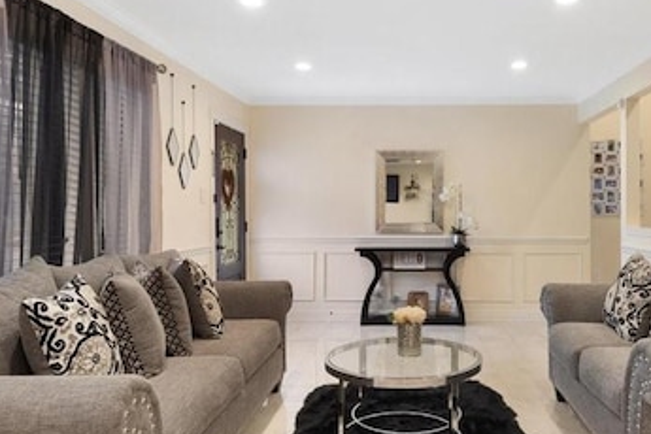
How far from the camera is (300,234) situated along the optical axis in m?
6.31

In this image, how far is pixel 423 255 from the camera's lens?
5.80m

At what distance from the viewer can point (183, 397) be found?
87.3 inches

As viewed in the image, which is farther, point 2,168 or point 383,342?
point 383,342

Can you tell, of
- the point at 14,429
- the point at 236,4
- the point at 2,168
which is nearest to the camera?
the point at 14,429

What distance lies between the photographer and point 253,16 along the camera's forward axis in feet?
11.7

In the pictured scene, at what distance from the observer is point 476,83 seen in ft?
17.4

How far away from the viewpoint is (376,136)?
616cm

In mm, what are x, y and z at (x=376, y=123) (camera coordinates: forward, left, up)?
(6157, -595, 1053)

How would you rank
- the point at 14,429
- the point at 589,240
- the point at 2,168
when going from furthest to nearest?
the point at 589,240 → the point at 2,168 → the point at 14,429

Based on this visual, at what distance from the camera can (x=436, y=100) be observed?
19.8 feet

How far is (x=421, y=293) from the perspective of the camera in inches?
233

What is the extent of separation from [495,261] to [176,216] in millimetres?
3405

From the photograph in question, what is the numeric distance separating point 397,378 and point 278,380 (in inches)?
49.0

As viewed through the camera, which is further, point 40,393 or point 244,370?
point 244,370

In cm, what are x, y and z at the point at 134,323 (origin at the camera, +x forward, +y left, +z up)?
(252, 80, -45)

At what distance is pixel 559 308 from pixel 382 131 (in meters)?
3.26

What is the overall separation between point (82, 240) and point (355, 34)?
7.20 ft

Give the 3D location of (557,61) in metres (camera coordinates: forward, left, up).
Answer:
(4.40, -1.95, 1.30)

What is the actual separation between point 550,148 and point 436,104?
53.1 inches

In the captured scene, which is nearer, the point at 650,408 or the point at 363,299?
the point at 650,408

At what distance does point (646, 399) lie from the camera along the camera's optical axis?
1910mm

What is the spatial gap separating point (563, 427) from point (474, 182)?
11.3ft
